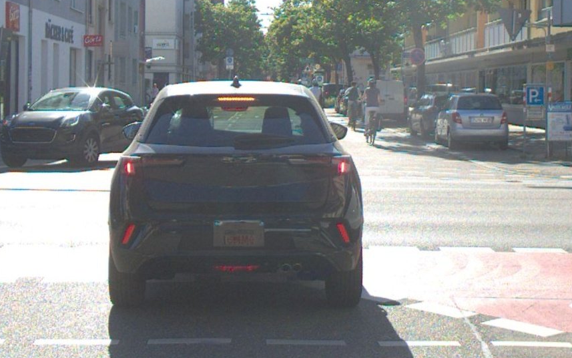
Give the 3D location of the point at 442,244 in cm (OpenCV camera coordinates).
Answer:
(154, 60, 1063)

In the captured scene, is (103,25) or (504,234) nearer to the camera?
(504,234)

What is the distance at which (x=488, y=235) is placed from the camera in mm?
11236

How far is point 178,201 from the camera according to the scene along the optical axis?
704 centimetres

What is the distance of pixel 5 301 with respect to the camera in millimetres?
7875

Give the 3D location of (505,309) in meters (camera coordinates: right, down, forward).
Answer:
(1.56, 0.88, 7.76)

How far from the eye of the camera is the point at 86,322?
282 inches

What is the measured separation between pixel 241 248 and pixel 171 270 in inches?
21.6

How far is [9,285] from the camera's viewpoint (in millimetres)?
8491

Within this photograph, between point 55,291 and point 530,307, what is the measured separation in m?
3.56

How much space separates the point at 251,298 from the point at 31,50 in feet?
95.2

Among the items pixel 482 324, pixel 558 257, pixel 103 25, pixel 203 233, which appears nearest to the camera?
pixel 203 233

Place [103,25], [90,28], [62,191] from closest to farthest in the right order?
[62,191]
[90,28]
[103,25]

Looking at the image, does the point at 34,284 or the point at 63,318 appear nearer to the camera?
the point at 63,318

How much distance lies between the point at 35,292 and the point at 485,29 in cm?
4849

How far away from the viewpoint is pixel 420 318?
7.41 meters

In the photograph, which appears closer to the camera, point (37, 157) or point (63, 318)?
point (63, 318)

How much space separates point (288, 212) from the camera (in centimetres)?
707

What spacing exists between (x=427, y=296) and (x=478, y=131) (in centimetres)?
2159

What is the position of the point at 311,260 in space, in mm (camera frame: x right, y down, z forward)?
(165, 501, 7066)

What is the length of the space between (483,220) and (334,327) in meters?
5.67

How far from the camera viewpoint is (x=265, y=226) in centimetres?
705

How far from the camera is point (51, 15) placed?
1524 inches
